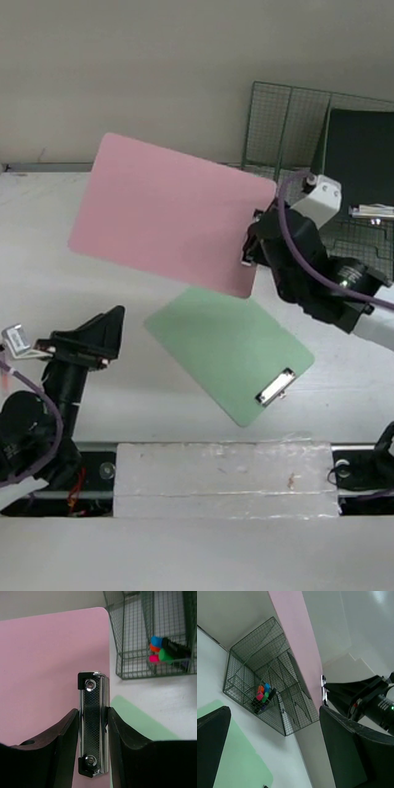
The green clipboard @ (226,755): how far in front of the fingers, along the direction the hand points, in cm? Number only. 4.6
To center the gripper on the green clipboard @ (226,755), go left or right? left
